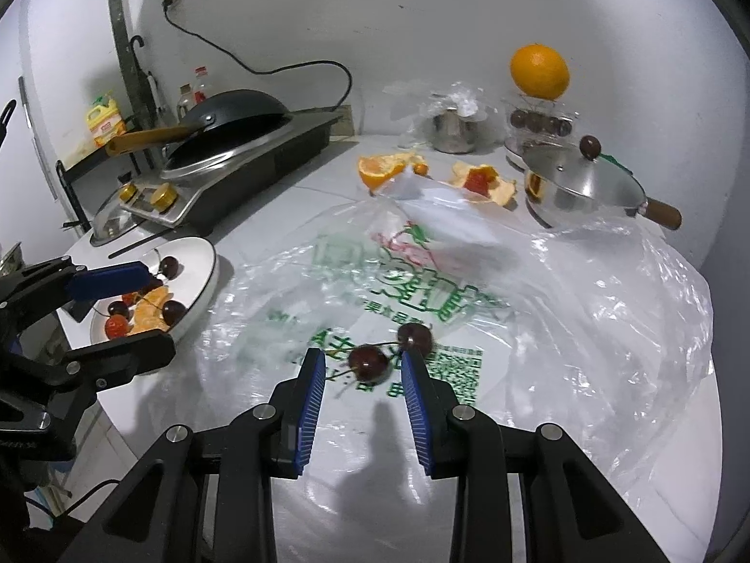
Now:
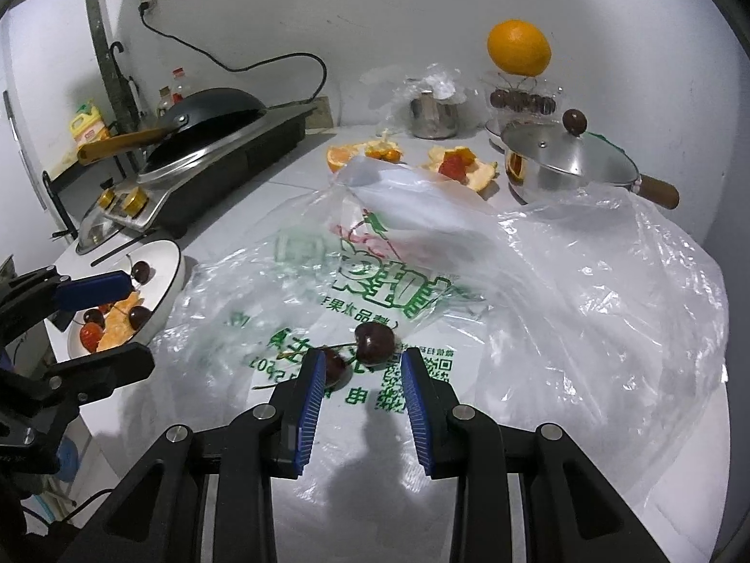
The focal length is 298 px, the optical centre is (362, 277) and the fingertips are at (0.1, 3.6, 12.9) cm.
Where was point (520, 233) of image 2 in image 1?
[550, 250]
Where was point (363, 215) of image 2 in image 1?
[405, 226]
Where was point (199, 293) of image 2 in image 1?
[242, 291]
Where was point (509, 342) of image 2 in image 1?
[533, 344]
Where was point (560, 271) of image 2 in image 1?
[579, 283]
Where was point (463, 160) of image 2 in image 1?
[487, 177]
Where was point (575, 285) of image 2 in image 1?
[591, 295]
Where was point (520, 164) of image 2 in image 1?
[539, 184]
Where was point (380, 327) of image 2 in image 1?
[420, 328]
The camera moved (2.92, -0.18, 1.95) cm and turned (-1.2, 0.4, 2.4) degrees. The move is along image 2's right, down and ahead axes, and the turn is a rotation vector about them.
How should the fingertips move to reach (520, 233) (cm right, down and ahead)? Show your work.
In image 1: (550, 250)
Lens distortion: too large to triangulate
Estimated depth ~ 12.8 cm
Right of the camera ~ 7.6 cm
Down from the camera ~ -2.1 cm
From the fingertips = (right, down, depth) - fingertips = (7.6, -2.1, 12.8) - (0.1, 3.6, 12.9) = (7.5, -5.7, -0.1) cm
Is that point where the fingertips would close? no
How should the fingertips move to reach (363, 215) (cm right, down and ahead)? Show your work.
In image 1: (405, 226)
Lens distortion: small
With the camera's turn undone = (405, 226) rotated by (1.2, -0.4, -2.4) degrees = (401, 218)
Disparity in x = 401 - 363 = 38 px
Pixels from centre = 401 - 362 = 39 px
Depth = (focal length * move right - pixels from centre * move ahead) / disparity = (298 * 2.92 - 39 * 1.95) / 38 = (870.16 - 76.05) / 38 = 794.11 / 38 = 20.9 cm
Right of the camera = (x - centre x) * depth / focal length = (363 - 362) * 20.9 / 298 = 0.1 cm
Down from the camera = (y - centre y) * depth / focal length = (215 - 277) * 20.9 / 298 = -4.3 cm
From the fingertips = (right, down, depth) - fingertips = (0.1, -4.3, 20.9) - (0.1, 3.6, 12.9) = (0.0, -7.9, 8.0) cm
Is that point where the fingertips would close? no
